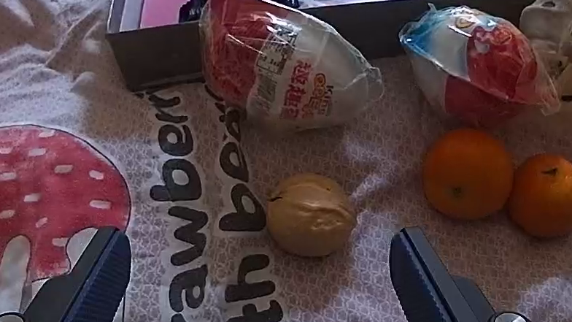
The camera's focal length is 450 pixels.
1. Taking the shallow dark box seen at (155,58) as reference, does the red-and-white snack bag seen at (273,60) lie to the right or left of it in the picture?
Right.
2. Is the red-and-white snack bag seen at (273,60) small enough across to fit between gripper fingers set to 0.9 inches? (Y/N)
N.
